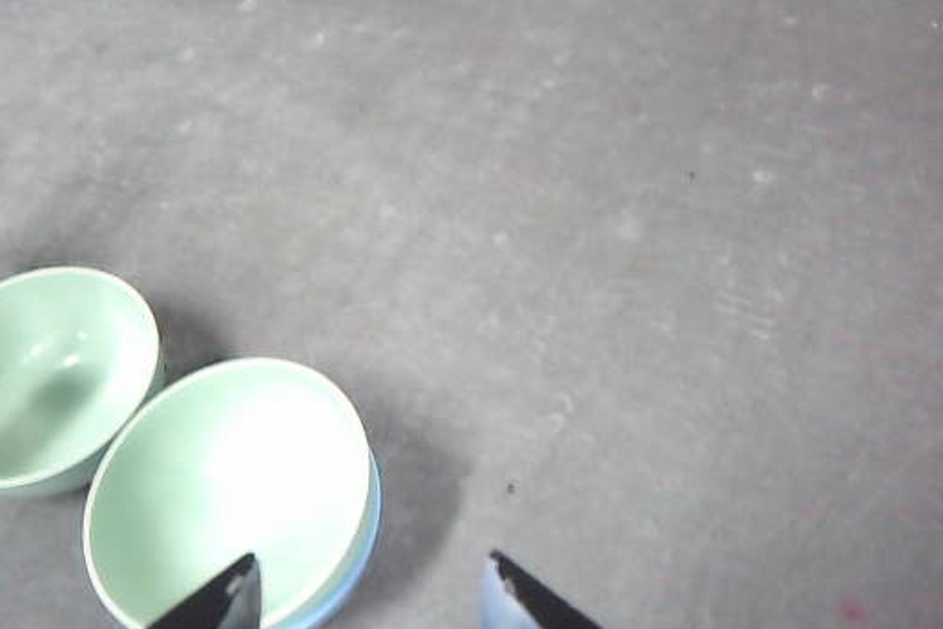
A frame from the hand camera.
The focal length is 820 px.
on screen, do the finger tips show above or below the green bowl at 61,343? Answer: In the frame, the finger tips are below the green bowl at 61,343.
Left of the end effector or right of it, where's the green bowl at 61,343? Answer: Left, judging by the image.
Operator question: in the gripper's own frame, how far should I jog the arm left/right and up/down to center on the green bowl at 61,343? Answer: It's 18.4 cm to the left and 6.4 cm down in the gripper's frame.
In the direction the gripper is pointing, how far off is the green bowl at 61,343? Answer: I'd say 35.4 cm.
